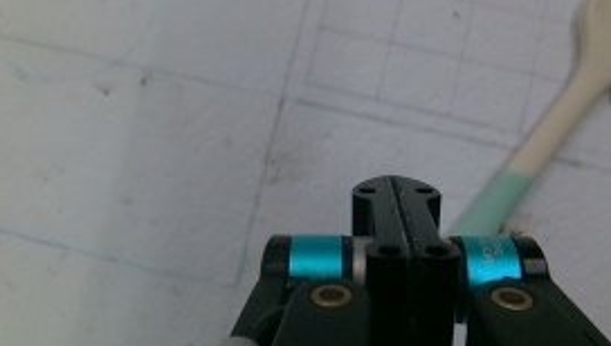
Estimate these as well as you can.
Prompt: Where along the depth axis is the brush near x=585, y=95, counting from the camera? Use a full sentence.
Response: From where the picture was taken, the brush near x=585, y=95 is about 15.0cm away.

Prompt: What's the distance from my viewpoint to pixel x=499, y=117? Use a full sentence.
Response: Pixel x=499, y=117 has a depth from the camera of 15.5cm.

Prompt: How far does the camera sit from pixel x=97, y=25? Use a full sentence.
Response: From the lens, pixel x=97, y=25 is about 17.4cm away.

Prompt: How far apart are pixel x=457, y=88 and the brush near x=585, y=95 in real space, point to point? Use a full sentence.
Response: The 3D distance between pixel x=457, y=88 and the brush near x=585, y=95 comes to 4.1cm.

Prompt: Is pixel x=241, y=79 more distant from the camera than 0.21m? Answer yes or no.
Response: no

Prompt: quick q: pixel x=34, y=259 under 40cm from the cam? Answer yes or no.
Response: yes

